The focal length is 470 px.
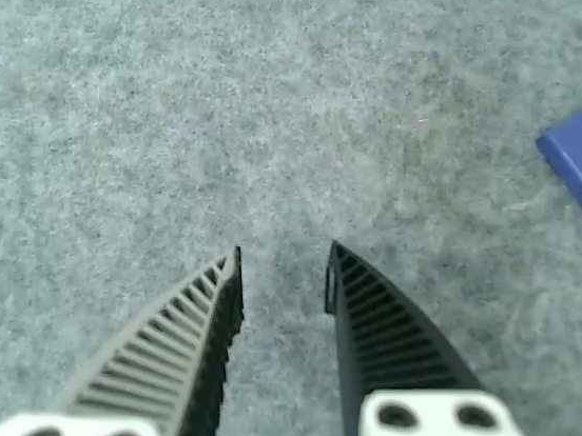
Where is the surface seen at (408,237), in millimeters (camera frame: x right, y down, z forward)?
(38, 6, 154)

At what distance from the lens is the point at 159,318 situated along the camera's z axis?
99mm

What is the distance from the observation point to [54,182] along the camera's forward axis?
0.160m

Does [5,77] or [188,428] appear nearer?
[188,428]

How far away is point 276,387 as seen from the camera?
14.4 centimetres

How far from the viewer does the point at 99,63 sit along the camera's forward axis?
0.170 meters

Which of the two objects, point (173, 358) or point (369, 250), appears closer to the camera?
point (173, 358)

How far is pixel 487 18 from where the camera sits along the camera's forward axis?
173 mm

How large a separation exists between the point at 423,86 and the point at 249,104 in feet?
0.202

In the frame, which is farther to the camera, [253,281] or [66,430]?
[253,281]

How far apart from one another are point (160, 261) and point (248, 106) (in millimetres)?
60

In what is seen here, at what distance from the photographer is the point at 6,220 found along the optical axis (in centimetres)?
15.7

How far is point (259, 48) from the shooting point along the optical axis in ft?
0.560

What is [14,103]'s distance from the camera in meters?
0.167

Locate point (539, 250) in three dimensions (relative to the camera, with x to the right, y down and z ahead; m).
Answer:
(0.079, 0.010, 0.152)

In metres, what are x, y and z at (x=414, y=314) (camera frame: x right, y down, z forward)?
(0.026, 0.020, 0.101)

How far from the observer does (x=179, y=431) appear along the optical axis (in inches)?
2.87

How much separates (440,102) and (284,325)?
0.305 feet

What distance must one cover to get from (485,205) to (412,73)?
2.09 inches

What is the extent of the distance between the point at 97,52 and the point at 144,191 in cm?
5.7

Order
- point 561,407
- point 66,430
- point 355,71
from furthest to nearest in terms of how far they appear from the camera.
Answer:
point 355,71, point 561,407, point 66,430

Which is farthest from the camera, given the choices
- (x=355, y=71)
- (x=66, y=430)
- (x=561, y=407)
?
(x=355, y=71)

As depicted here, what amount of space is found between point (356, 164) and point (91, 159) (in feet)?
0.295
